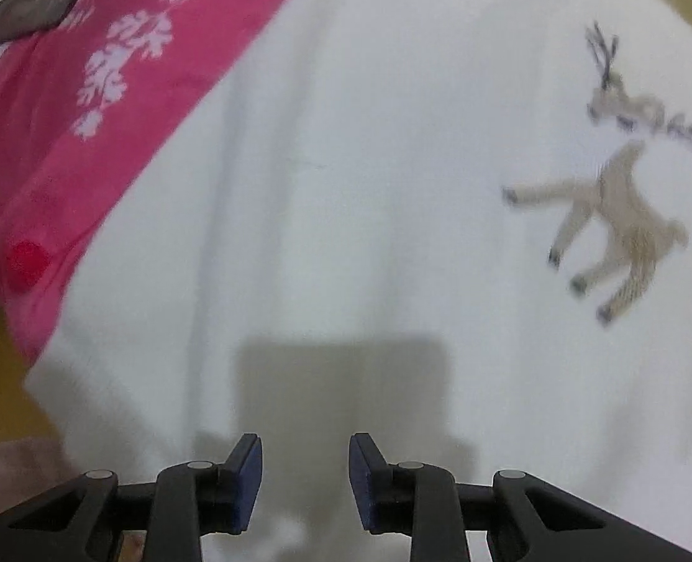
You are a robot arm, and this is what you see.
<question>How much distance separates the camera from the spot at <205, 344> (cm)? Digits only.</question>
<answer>24.3</answer>
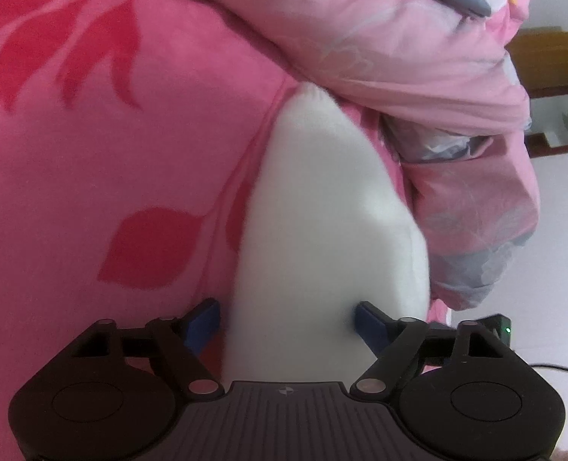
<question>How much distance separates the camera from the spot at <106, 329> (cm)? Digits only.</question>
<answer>7.9</answer>
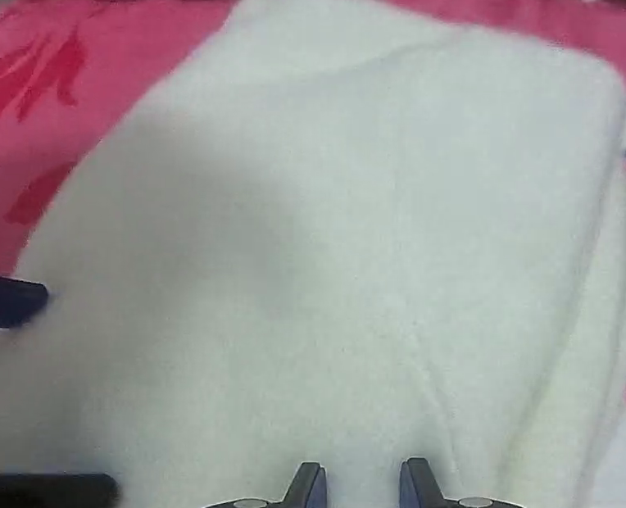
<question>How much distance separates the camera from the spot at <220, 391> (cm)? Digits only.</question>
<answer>15.0</answer>
